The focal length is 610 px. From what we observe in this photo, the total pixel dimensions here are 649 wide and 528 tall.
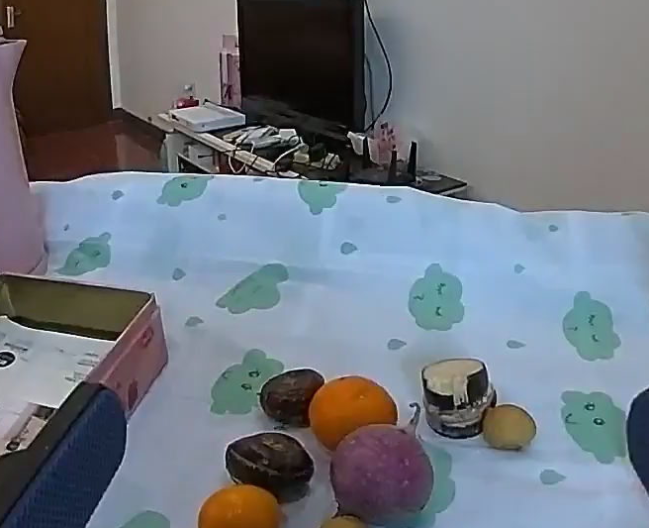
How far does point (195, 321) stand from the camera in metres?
0.456

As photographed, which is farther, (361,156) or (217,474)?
(361,156)

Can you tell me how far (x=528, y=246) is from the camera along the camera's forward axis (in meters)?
0.471

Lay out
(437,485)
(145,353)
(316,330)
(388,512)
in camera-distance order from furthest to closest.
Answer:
(316,330)
(145,353)
(437,485)
(388,512)

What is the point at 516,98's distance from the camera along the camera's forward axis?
1.519 m

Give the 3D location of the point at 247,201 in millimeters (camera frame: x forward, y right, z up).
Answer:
(544, -69, 55)

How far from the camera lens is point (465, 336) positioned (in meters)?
0.431

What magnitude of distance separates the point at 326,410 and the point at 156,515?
4.21 inches

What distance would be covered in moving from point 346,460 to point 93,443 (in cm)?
18.4

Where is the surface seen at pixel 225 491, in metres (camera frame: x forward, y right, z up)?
(0.267, -0.047, -0.106)

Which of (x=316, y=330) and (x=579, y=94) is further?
(x=579, y=94)

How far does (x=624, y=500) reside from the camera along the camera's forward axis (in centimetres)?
27.6

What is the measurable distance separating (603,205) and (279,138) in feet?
3.750

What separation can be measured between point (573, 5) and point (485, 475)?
4.395 feet

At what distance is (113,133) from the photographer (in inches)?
159.64

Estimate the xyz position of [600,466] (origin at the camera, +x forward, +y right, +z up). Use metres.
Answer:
(0.301, 0.150, -0.115)

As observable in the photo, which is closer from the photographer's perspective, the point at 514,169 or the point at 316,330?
the point at 316,330

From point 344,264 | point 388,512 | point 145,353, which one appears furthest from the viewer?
point 344,264

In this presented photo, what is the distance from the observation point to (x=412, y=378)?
39.0 cm

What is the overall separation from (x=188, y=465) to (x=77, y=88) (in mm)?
4446

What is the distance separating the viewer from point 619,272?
44.1cm

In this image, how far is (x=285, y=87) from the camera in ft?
7.175

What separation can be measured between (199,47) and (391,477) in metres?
3.075
